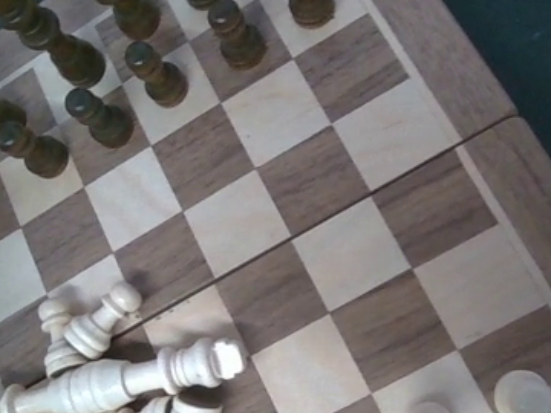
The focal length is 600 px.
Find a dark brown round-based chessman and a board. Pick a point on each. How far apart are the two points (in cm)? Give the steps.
Dark brown round-based chessman: at (164, 80), depth: about 21.2 cm
Board: at (345, 205), depth: about 20.2 cm
Difference across the image: about 7.8 cm
Depth difference = 21.2 - 20.2 = 1.0 cm
Total distance = sqrt(difference across the image^2 + depth difference^2) = sqrt(7.8^2 + 1.0^2) = 7.9 cm
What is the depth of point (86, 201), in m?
0.226
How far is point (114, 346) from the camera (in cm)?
21.5
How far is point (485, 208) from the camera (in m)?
0.191
